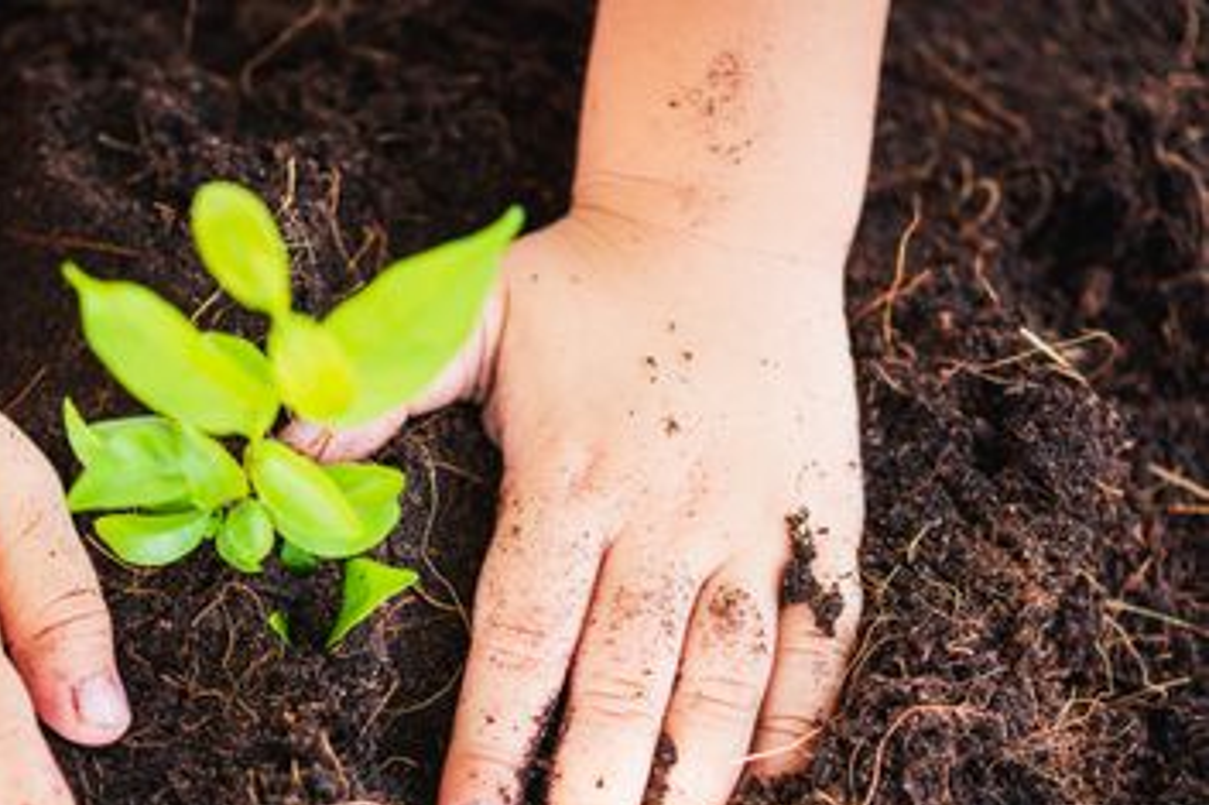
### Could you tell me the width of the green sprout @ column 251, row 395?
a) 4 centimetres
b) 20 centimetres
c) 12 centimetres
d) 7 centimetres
d

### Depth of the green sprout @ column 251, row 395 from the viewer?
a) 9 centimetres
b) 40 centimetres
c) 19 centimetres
b

